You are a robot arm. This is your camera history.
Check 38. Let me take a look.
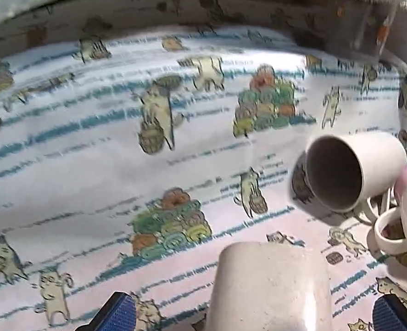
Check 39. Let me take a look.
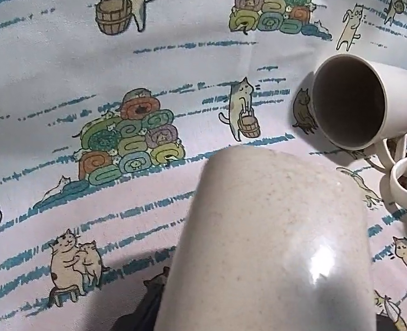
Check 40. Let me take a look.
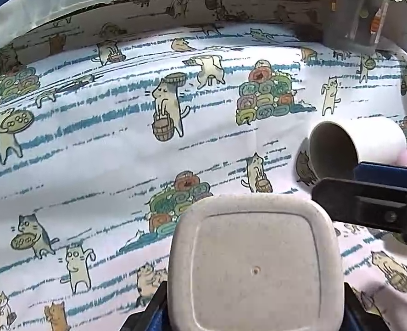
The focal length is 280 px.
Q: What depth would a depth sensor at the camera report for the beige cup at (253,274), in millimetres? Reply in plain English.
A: Maybe 90 millimetres.
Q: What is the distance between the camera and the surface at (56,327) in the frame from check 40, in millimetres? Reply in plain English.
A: 183 millimetres or so.
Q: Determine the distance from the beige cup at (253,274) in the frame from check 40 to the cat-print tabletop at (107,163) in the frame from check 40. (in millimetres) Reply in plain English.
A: Estimated: 170 millimetres.
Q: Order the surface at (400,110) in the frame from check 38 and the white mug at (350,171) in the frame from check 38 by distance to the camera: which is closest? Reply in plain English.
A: The white mug at (350,171) in the frame from check 38, by the look of it.
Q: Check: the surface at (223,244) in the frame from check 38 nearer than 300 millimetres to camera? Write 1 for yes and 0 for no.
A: 1
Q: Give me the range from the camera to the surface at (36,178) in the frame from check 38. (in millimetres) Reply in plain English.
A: About 164 millimetres.
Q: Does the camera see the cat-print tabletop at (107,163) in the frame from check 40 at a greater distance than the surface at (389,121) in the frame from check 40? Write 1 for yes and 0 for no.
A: 0
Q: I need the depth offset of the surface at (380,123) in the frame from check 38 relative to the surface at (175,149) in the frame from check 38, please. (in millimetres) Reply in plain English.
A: by 140 millimetres
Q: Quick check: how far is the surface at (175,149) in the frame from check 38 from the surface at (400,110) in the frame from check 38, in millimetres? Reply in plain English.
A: Roughly 379 millimetres in a straight line.
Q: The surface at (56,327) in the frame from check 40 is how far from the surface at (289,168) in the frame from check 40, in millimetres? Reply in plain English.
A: That's roughly 296 millimetres.
